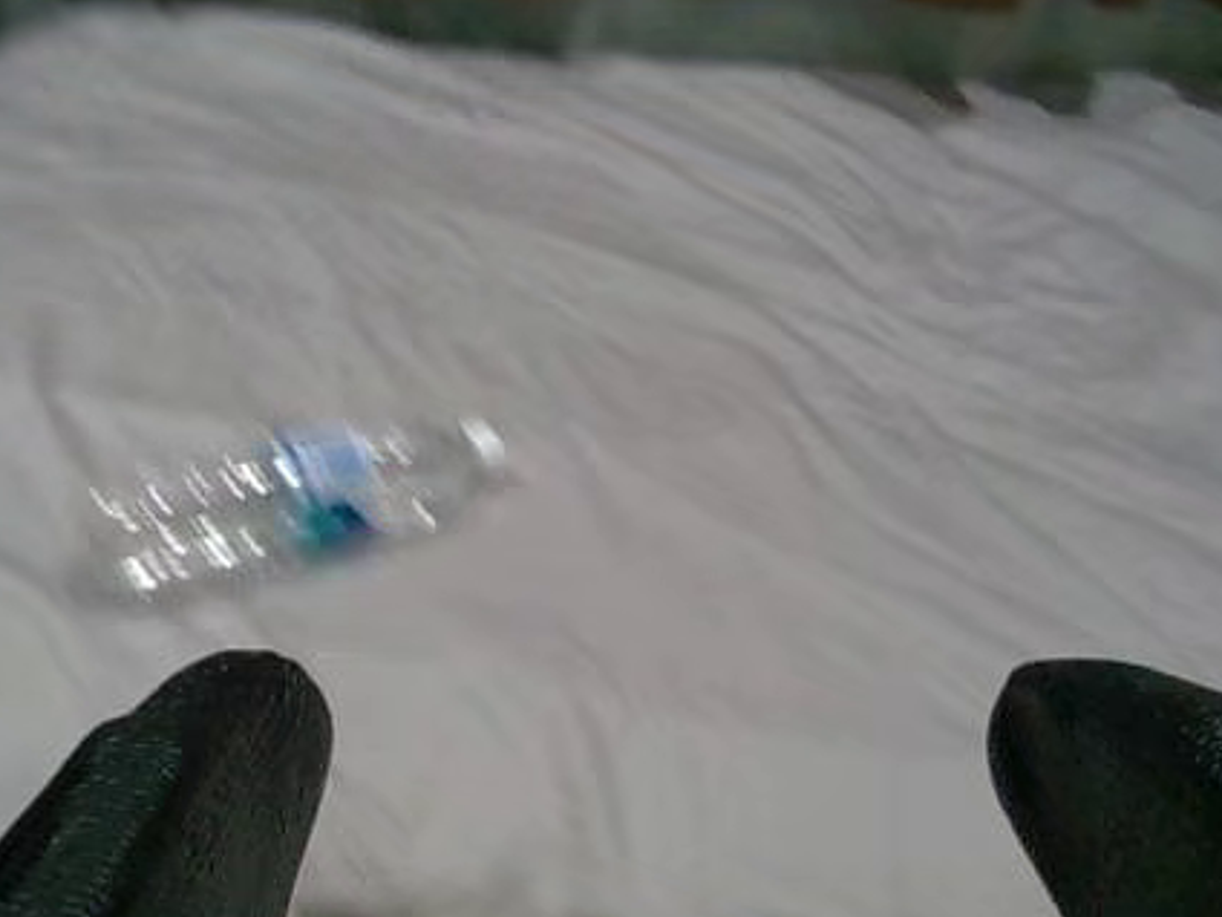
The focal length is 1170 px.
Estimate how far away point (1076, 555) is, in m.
0.56
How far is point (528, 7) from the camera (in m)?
1.05
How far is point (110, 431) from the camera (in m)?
0.60
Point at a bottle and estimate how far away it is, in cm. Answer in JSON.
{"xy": [312, 494], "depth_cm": 52.0}
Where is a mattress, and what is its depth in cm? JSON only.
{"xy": [894, 396], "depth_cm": 67.9}
